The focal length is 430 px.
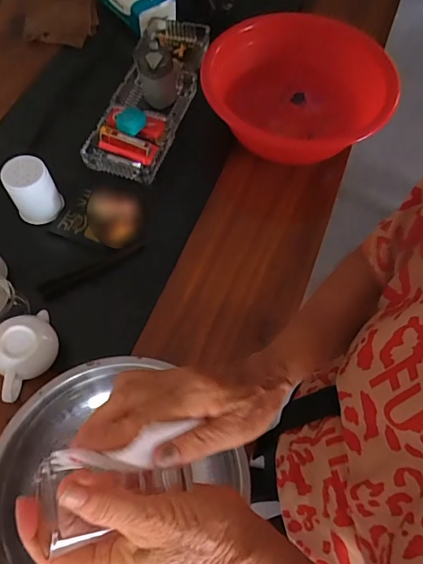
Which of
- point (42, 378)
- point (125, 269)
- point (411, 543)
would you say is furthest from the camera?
point (125, 269)

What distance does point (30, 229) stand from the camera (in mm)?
641

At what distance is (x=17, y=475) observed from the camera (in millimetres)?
443

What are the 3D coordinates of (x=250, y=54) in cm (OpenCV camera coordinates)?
(6.7, -38.8, 73.6)

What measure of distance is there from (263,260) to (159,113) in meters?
0.310

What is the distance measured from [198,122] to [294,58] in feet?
0.652

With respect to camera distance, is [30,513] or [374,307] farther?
[374,307]

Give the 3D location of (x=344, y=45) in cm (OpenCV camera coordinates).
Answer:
(22.8, -40.5, 73.5)

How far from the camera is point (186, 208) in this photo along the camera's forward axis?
68.9 cm

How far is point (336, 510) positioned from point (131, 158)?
55.5 cm

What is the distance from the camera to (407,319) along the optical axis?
0.281m

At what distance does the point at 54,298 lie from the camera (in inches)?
23.40

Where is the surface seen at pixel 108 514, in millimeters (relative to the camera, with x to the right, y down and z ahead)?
(-55, 124, 225)

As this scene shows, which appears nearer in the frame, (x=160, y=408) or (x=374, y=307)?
(x=160, y=408)

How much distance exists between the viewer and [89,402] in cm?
50.1

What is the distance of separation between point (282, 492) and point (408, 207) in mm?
294

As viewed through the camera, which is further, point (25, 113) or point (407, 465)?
point (25, 113)

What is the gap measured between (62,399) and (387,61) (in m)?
0.708

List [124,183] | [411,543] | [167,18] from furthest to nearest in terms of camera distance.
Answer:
[167,18]
[124,183]
[411,543]

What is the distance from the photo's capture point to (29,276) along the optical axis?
23.57 inches

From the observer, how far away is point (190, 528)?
0.773 feet

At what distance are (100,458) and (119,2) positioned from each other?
2.817ft

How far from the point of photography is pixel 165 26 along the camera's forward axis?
83.8 cm
